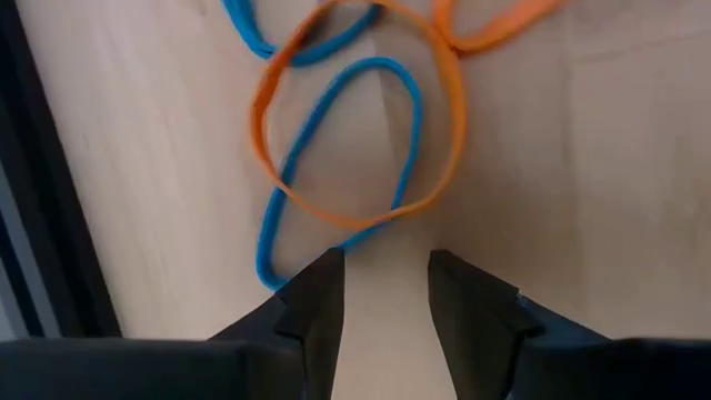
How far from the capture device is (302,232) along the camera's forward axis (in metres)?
0.104

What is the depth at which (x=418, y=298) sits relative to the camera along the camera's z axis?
10.1 centimetres

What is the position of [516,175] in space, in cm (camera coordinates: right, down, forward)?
(3.9, -0.7, 8.9)

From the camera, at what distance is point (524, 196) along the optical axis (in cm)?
9.0

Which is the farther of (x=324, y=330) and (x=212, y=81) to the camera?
(x=212, y=81)

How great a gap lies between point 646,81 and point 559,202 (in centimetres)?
3.2

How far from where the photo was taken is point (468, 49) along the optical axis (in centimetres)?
8.4

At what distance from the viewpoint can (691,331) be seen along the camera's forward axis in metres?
0.089

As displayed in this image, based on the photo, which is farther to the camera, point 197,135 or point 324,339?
point 197,135

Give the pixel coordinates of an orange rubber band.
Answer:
[356, 123]

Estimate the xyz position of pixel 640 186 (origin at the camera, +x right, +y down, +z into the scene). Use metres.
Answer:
(0.067, -0.004, 0.084)

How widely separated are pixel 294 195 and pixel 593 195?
76 millimetres

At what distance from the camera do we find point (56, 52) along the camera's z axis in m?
0.106

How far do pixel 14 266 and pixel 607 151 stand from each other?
0.178m

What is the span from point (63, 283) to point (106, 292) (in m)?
0.014

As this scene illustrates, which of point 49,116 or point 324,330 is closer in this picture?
point 324,330

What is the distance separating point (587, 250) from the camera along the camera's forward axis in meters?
0.090

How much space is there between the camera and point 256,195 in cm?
10.4
